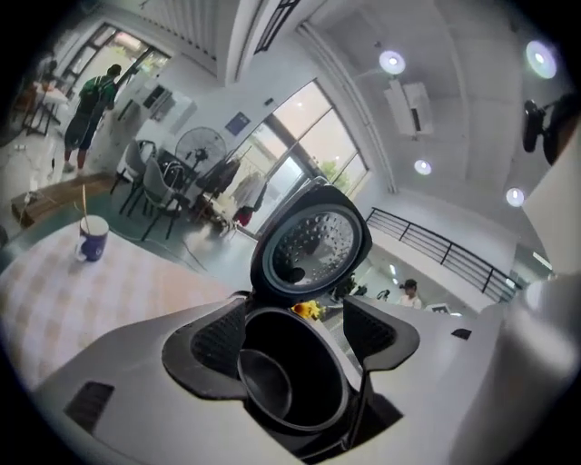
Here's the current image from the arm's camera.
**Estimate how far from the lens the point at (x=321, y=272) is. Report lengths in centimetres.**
Estimated at 32.9 cm.

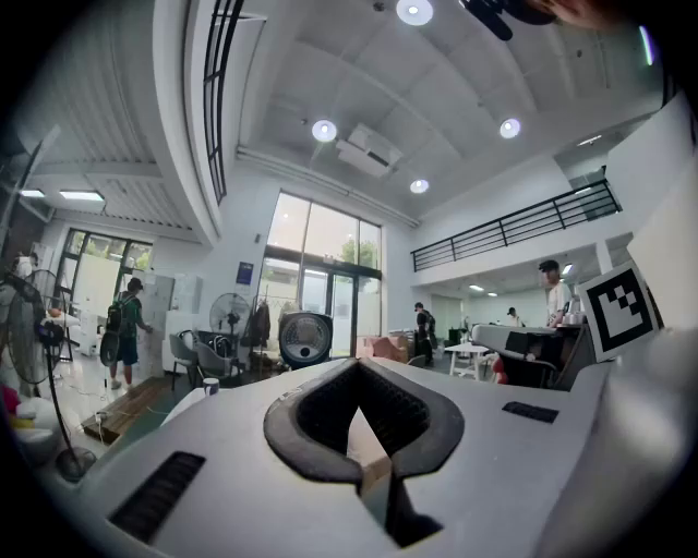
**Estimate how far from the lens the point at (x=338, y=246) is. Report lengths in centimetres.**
Estimated at 475.0 cm.

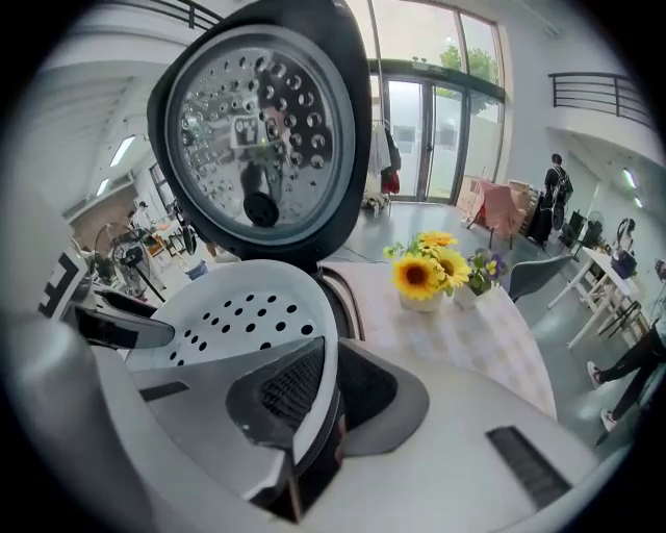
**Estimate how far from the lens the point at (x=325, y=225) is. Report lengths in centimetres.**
Estimated at 16.0 cm.

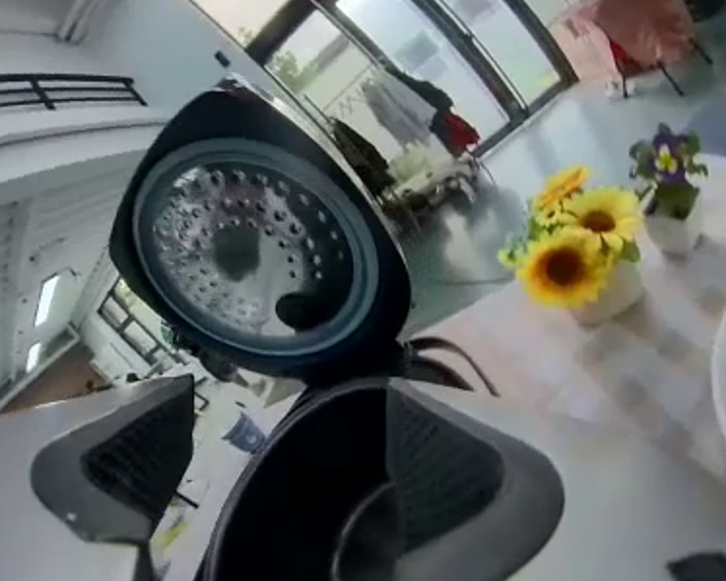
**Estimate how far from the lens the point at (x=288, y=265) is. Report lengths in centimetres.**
Estimated at 24.6 cm.

